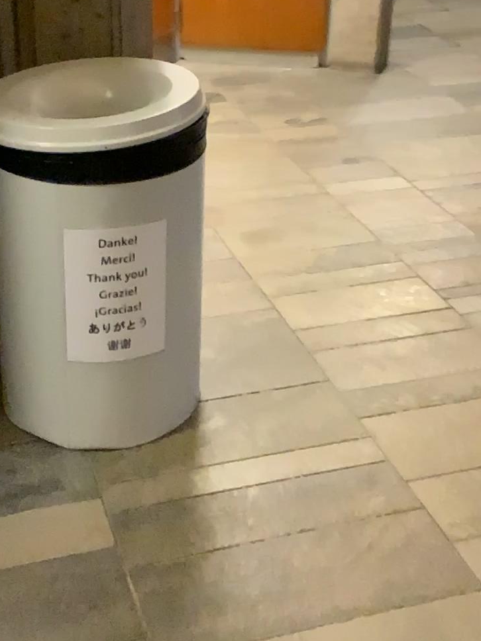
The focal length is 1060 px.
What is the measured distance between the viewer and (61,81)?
7.17ft

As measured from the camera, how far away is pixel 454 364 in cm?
257

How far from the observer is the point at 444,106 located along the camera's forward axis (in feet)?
14.0

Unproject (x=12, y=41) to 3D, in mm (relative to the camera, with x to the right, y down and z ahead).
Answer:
(-552, -673, 2497)

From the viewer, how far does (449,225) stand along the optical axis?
326 centimetres

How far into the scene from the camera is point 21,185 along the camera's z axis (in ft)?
6.42

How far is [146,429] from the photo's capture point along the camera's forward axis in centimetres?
224

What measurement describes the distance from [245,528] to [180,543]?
0.13 m

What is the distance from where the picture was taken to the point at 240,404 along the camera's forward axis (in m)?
2.40

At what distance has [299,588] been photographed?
191cm

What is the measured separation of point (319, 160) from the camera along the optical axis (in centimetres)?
372

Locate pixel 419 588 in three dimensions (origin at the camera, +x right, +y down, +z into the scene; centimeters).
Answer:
(31, 47, 193)

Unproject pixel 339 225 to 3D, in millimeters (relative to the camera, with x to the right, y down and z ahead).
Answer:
(305, -293, 3254)
